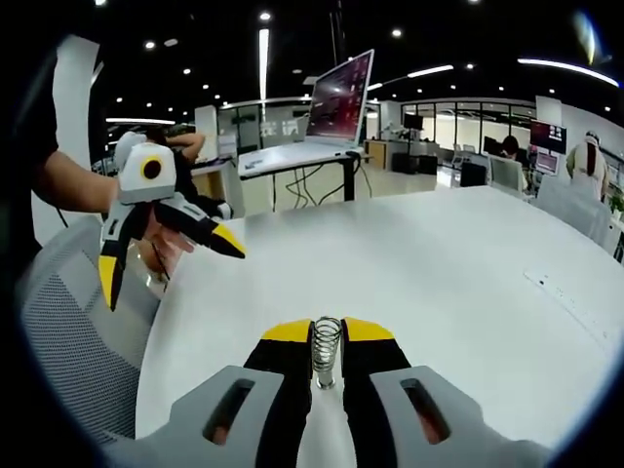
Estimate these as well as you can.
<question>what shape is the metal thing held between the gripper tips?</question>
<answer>it's a coiled spiral, roughly like a little cylinder.</answer>
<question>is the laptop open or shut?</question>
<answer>the laptop is open with its screen lit up.</answer>
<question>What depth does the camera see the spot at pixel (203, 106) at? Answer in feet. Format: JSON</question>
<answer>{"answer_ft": 14.0}</answer>
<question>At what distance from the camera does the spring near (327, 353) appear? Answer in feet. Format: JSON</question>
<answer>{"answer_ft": 0.4}</answer>
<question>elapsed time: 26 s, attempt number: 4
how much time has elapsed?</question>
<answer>26 seconds</answer>
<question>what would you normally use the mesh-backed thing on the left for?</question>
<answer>sitting on</answer>
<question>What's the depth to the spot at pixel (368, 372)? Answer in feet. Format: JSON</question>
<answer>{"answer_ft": 0.2}</answer>
